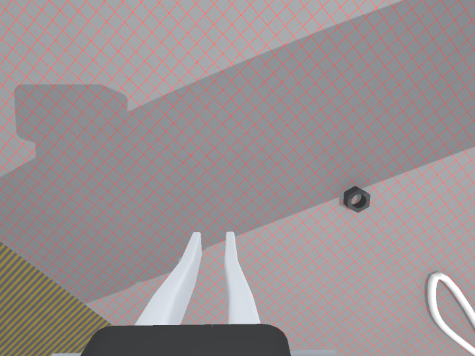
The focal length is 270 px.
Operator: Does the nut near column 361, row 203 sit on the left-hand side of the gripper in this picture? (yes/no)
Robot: No.
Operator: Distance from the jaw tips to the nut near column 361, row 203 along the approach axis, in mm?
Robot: Depth-wise, along the approach, the nut near column 361, row 203 lies in front of the fingers by 38 millimetres.
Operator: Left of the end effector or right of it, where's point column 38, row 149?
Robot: With respect to the fingers, point column 38, row 149 is located on the left.
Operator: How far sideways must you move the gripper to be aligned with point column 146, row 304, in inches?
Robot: The TCP must translate sideways to align with point column 146, row 304, by 2.5 inches left.
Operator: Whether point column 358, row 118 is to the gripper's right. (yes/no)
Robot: Yes.
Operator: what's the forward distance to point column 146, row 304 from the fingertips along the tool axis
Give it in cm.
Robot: The approach-axis offset between the TCP and point column 146, row 304 is 4.1 centimetres.
